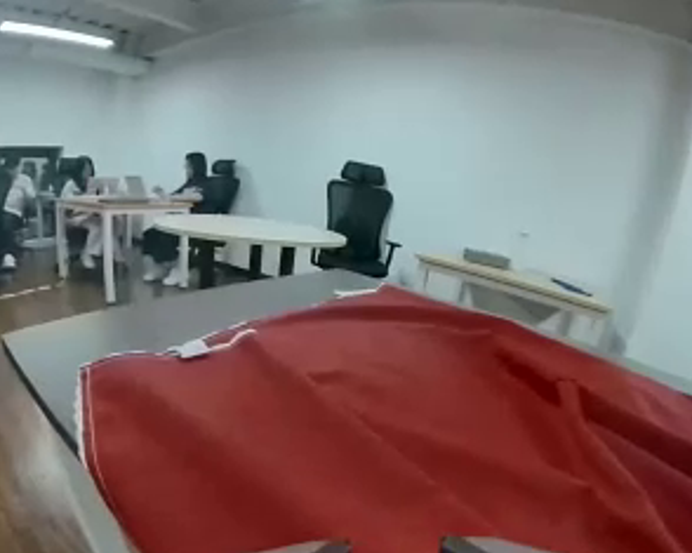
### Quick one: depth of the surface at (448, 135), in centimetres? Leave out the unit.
257.2

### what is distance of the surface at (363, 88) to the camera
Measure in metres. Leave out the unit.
2.860

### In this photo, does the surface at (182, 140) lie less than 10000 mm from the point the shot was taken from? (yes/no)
yes

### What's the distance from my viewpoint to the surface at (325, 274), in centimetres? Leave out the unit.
92.9

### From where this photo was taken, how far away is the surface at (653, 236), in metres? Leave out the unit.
1.906

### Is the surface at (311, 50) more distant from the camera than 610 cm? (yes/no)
no

